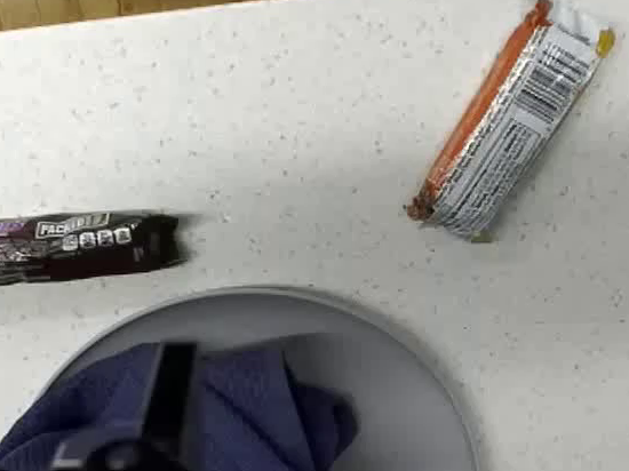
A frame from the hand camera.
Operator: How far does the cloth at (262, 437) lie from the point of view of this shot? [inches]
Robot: Roughly 15.3 in.
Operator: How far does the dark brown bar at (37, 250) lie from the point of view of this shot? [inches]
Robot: Roughly 15.8 in.
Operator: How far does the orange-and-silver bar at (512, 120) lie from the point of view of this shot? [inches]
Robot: Roughly 15.5 in.
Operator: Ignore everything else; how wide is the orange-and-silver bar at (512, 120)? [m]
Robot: Roughly 0.042 m.
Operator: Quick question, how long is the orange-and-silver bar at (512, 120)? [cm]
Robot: Roughly 12.0 cm.
